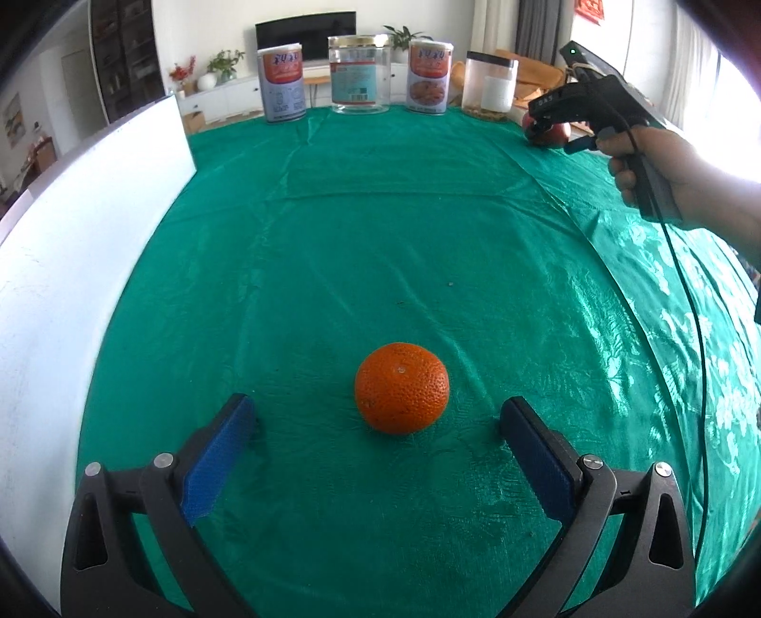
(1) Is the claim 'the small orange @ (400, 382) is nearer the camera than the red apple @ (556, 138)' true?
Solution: Yes.
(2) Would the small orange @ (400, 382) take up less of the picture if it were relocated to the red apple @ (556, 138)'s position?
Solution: Yes.
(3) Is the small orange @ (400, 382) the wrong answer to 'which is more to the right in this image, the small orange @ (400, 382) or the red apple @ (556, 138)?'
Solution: Yes.
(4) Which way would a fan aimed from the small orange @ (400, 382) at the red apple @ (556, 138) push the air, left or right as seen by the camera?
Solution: Right.
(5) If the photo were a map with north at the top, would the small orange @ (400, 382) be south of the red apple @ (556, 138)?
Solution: Yes.
